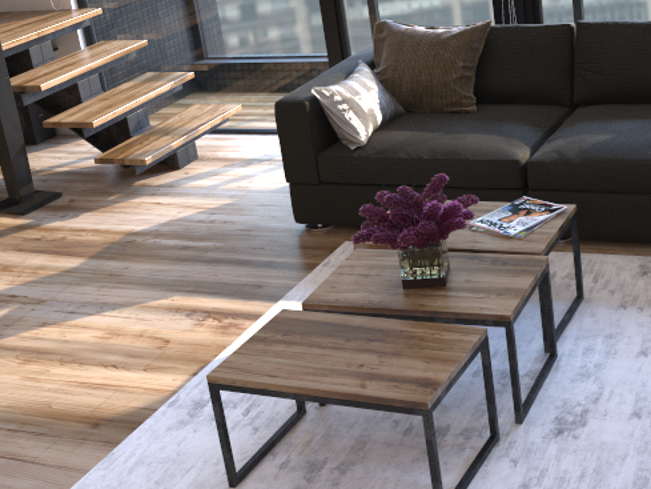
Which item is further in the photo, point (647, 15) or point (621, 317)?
point (647, 15)

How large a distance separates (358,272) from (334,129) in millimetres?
1344

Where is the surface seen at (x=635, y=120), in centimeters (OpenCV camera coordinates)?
(123, -49, 457)

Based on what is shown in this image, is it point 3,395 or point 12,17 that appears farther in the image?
point 12,17

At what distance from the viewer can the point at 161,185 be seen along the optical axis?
593 centimetres

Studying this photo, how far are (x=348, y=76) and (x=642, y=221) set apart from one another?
149cm

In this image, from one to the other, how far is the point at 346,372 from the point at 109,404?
1.12 metres

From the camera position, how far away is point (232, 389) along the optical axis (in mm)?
3183

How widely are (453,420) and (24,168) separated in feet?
10.4

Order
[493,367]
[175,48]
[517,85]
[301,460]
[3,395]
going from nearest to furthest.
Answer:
[301,460]
[493,367]
[3,395]
[517,85]
[175,48]

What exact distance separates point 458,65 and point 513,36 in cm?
28

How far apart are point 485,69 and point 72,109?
2190 millimetres

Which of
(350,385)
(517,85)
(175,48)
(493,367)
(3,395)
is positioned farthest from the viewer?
(175,48)

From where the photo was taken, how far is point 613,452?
317 cm

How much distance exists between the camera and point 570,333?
382cm

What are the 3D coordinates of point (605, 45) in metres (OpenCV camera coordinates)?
(1.17, -0.83, 4.85)

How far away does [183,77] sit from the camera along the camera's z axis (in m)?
6.42

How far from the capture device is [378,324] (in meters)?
3.32

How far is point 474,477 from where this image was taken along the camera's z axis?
3175 mm

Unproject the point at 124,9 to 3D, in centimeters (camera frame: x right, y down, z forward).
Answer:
(-111, -130, 663)

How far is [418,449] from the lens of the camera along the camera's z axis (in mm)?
3347

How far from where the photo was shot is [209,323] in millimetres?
4362

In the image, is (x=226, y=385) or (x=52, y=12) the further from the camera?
(x=52, y=12)
